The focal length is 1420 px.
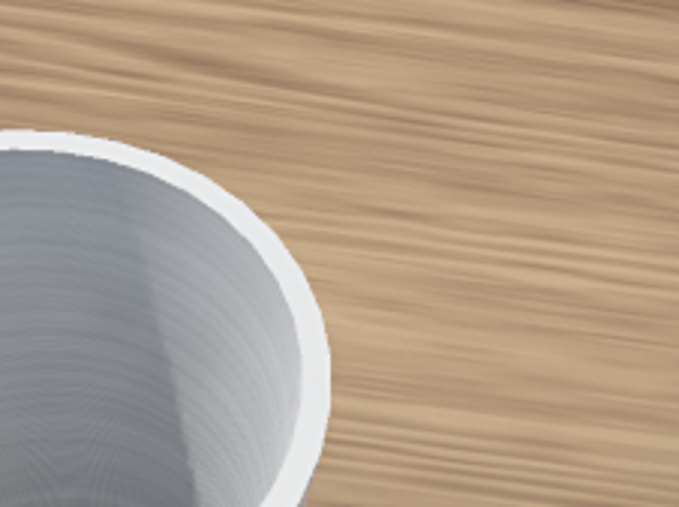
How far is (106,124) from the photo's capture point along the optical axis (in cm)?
31.7

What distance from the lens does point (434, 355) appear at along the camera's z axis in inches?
11.15

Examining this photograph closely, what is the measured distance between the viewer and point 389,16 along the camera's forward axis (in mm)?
347

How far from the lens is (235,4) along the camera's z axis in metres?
0.346

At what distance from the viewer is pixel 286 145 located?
1.041ft

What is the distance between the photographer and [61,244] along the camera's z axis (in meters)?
0.176
